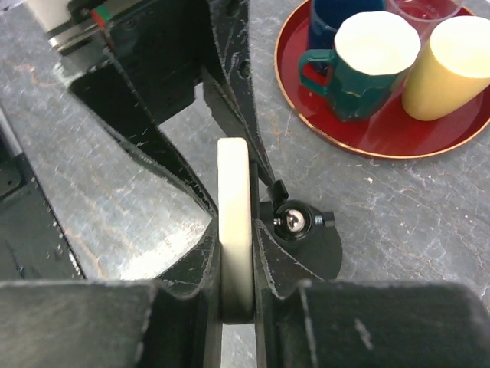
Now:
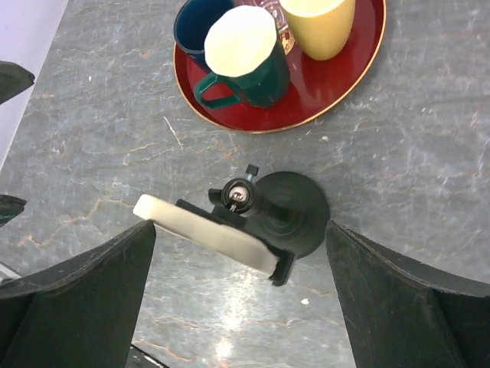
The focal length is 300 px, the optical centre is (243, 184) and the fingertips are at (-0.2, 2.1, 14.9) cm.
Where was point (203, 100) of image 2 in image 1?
[301, 68]
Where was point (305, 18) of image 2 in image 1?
[442, 68]
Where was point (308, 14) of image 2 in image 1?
[447, 66]
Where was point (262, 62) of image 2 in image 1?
[384, 74]
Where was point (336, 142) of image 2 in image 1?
[377, 190]
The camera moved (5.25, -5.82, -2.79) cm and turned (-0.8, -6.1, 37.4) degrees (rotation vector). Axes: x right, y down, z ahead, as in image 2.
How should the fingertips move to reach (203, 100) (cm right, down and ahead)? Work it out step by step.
In image 1: (301, 68)
Lens distortion: small
With the camera's turn undone = (301, 68) rotated by (0.8, 6.1, -37.4) degrees = (247, 40)
Disparity in y = 40 - 100 = -60 px
Pixels from centre = 40 - 184 = -144 px
Depth = (focal length * move down - pixels from centre * move ahead) / disparity = (300 * (-5.82) - (-144) * (-2.79)) / (-60) = (-1746 - 401.76) / (-60) = -2147.76 / (-60) = 35.8 cm
Right of the camera = (x - centre x) * depth / focal length = (203 - 243) * 35.8 / 300 = -4.8 cm
Down from the camera = (y - centre y) * depth / focal length = (100 - 184) * 35.8 / 300 = -10.0 cm
From the fingertips = (right, down, depth) - fingertips = (-4.8, -10.0, 35.8) - (-0.2, 2.1, 14.9) = (-4.6, -12.1, 20.9) cm
If I closed now, would that point be between the fingertips? no
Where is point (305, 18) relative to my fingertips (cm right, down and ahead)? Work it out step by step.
In image 1: (442, 68)
Lens distortion: small
With the camera's turn undone = (442, 68) rotated by (0.8, 6.1, -37.4) degrees = (366, -59)
Disparity in y = -59 - 18 = -77 px
Pixels from centre = -59 - 184 = -243 px
Depth = (focal length * move down - pixels from centre * move ahead) / disparity = (300 * (-5.82) - (-243) * (-2.79)) / (-77) = (-1746 - 677.97) / (-77) = -2423.97 / (-77) = 31.5 cm
Right of the camera = (x - centre x) * depth / focal length = (305 - 243) * 31.5 / 300 = 6.5 cm
Down from the camera = (y - centre y) * depth / focal length = (18 - 184) * 31.5 / 300 = -17.4 cm
From the fingertips = (right, down, depth) - fingertips = (6.5, -17.4, 31.5) - (-0.2, 2.1, 14.9) = (6.7, -19.5, 16.6) cm
If I closed now, would that point be between the fingertips? no
